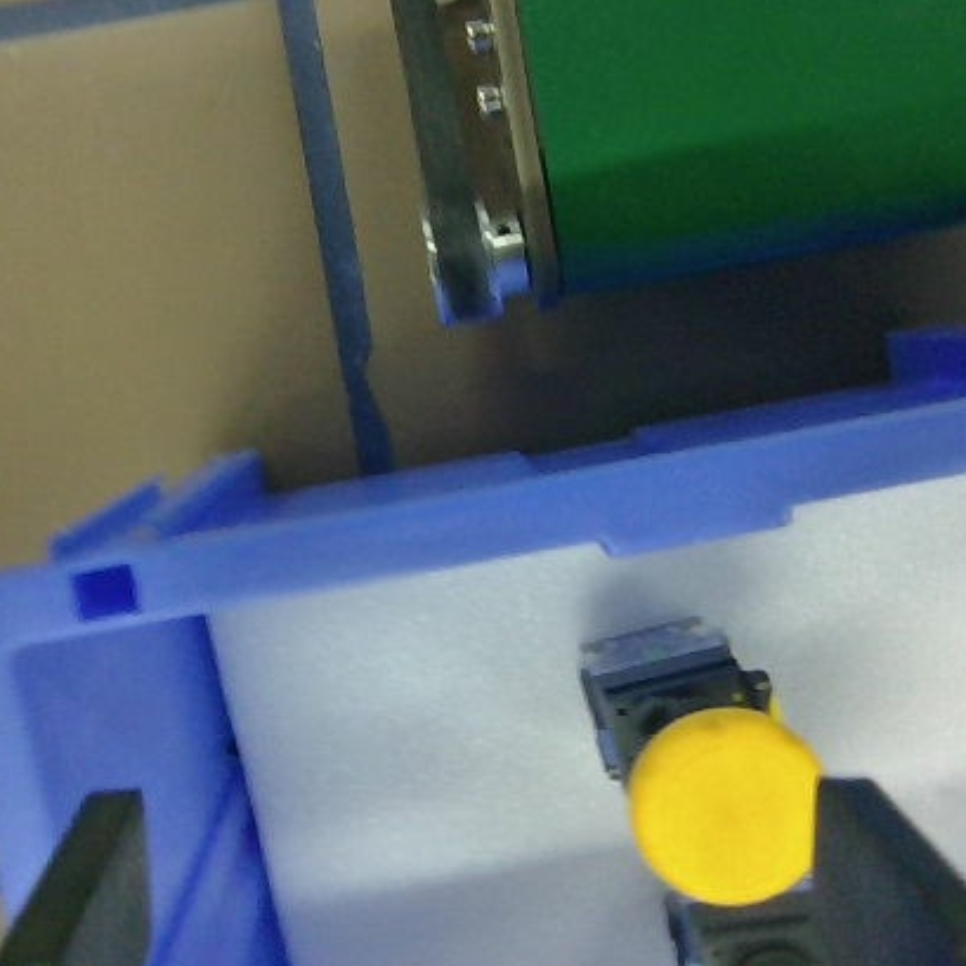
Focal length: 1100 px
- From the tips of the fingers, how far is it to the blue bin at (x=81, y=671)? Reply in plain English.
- About 9 centimeters from the blue bin.
